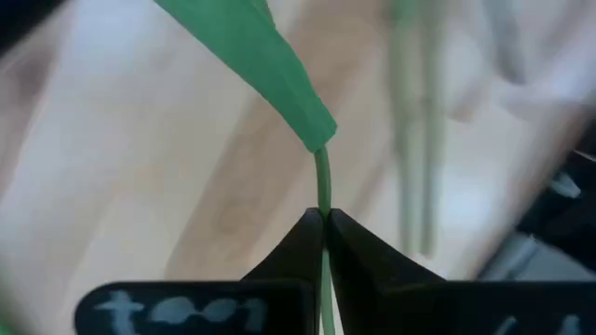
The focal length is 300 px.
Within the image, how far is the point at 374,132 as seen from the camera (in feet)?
0.621

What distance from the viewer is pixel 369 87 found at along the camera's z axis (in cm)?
17.8

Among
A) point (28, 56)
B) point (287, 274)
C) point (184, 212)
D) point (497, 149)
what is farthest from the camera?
point (497, 149)

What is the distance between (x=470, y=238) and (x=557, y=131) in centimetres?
10.4

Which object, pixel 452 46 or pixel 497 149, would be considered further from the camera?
pixel 497 149

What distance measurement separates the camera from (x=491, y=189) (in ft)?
0.754

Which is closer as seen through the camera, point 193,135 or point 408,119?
point 193,135

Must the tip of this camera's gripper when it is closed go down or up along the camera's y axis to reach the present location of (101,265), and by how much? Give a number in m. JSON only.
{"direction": "down", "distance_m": 0.037}

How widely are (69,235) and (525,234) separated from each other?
0.334m

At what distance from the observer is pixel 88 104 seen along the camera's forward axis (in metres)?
0.146

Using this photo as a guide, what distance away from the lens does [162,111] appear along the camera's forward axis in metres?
0.155

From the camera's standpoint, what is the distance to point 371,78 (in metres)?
0.176

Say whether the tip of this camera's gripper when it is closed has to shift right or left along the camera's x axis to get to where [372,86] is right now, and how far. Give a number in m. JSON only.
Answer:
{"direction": "right", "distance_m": 0.033}

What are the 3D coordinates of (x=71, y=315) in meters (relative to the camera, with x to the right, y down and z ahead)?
(-0.138, 0.088, 0.179)

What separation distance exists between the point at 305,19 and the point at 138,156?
11.5 cm

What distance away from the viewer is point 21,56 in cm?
13.3

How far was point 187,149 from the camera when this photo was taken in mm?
165

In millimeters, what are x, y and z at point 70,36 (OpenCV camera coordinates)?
(-104, -61, 135)

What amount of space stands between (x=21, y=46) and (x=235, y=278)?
16.5 cm

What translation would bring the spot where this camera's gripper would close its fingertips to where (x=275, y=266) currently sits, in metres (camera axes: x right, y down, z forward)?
(-0.015, 0.001, -0.045)

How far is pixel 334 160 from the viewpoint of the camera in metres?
0.189

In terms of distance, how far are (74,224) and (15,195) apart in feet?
0.097

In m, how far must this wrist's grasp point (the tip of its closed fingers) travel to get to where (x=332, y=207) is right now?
0.090

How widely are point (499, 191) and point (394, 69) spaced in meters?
0.137

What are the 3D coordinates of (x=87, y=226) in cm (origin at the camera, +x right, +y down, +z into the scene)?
(-11.8, 3.1, 16.5)

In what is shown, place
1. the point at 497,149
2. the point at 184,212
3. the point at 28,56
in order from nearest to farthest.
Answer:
the point at 28,56 < the point at 184,212 < the point at 497,149
